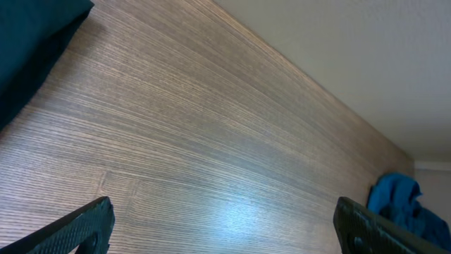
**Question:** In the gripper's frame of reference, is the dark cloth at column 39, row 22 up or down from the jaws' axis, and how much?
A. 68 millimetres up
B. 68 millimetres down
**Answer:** A

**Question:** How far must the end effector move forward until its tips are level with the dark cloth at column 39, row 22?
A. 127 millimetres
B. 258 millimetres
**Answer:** A

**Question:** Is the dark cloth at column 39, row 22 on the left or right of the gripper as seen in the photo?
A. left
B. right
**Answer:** A

